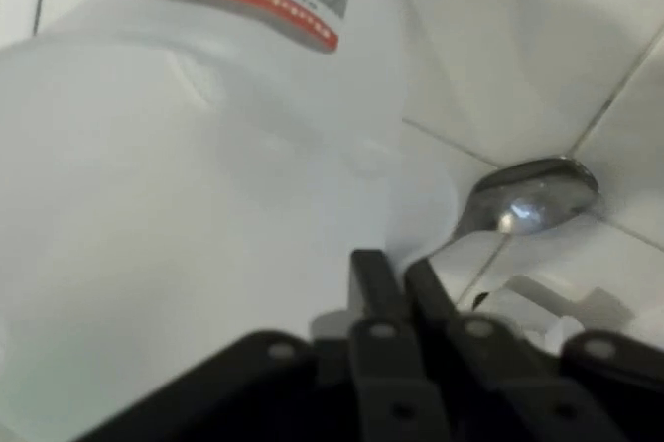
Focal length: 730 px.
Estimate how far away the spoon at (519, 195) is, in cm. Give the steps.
True size ≈ 3.4 cm
Opposite edges: (512, 166), (529, 234)
Size in the image = √((529 - 512)² + (234 - 166)²) = 70 px
Distance = focal length × true size / size in the image = 730 × 3.4 / 70 = 35.5 cm
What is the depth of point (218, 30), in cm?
16.5
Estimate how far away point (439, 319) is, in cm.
13.4
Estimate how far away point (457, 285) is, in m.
0.40
